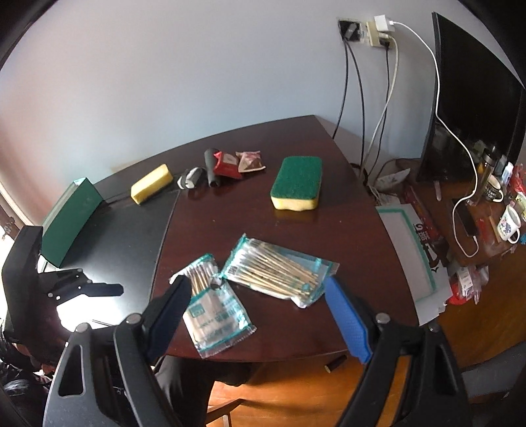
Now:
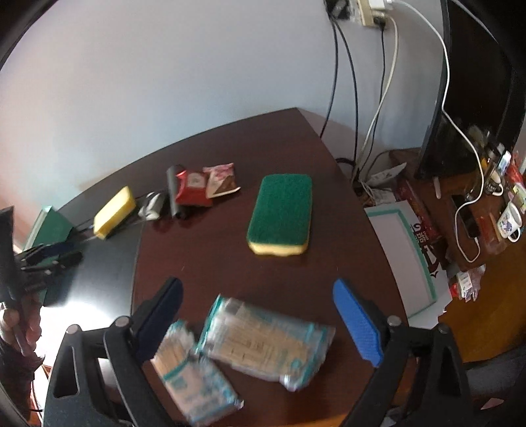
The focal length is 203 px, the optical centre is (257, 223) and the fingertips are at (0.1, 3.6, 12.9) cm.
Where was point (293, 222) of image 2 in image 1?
[307, 185]
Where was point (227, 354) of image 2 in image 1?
[247, 278]
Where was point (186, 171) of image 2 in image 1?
[222, 152]
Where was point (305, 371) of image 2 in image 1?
[314, 293]
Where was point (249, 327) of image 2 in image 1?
[267, 257]
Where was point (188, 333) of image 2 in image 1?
[213, 265]
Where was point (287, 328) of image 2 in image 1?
[299, 260]
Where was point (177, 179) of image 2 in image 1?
[214, 157]
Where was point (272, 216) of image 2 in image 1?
[290, 181]
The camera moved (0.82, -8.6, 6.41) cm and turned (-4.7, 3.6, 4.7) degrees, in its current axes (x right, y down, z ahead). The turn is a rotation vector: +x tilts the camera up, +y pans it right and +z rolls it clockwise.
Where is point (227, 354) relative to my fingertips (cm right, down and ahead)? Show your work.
In image 1: (247, 278)
Lens distortion: too large to triangulate
Depth by eye ≈ 17.3 cm
Right of the camera ≈ -3.0 cm
Down from the camera ≈ 13.2 cm
From the fingertips = (right, down, depth) - fingertips = (-3.0, 13.2, 17.3) - (0.1, 3.6, 12.9) = (-3.1, 9.6, 4.4) cm
Would the fingertips close on that exact spot? no
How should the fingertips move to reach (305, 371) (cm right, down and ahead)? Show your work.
In image 1: (314, 293)
Lens distortion: too large to triangulate
Depth by eye ≈ 15.2 cm
Right of the camera ≈ 4.7 cm
Down from the camera ≈ 14.1 cm
From the fingertips = (right, down, depth) - fingertips = (4.7, 14.1, 15.2) - (0.1, 3.6, 12.9) = (4.6, 10.5, 2.3) cm
Would the fingertips close on that exact spot? no
